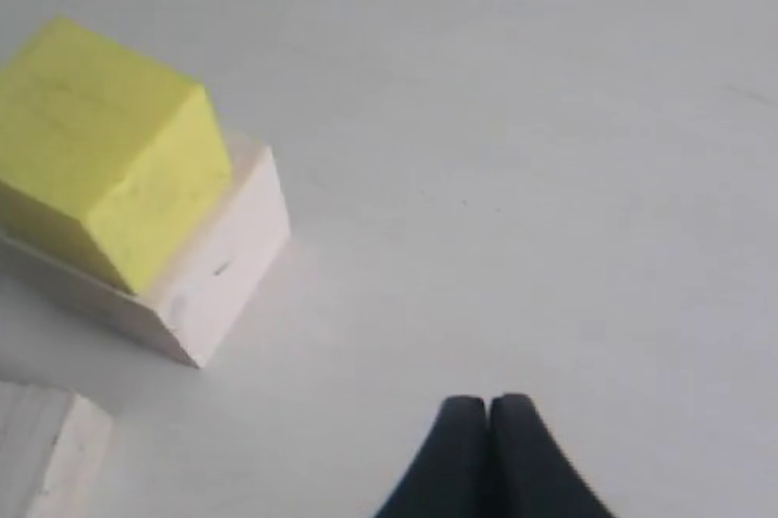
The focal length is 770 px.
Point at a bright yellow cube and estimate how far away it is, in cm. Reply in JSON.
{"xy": [102, 152], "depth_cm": 24.5}
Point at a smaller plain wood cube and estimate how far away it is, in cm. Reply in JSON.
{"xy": [44, 434], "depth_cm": 28.9}
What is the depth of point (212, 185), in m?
0.298
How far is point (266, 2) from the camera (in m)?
0.455
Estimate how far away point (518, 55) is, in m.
0.456
